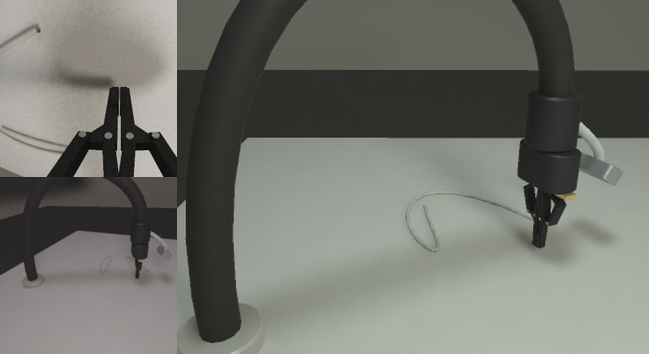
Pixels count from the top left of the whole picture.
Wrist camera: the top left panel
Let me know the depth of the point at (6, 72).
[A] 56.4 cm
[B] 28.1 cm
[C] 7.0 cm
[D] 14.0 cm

[D]

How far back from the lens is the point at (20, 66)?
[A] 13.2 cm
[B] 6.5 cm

[A]

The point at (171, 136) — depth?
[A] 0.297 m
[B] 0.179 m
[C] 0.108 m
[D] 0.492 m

[B]

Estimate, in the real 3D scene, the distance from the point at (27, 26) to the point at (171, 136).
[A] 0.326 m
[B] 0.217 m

[B]

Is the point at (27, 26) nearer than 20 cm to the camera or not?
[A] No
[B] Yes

[B]

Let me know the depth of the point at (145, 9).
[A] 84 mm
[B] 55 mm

[A]

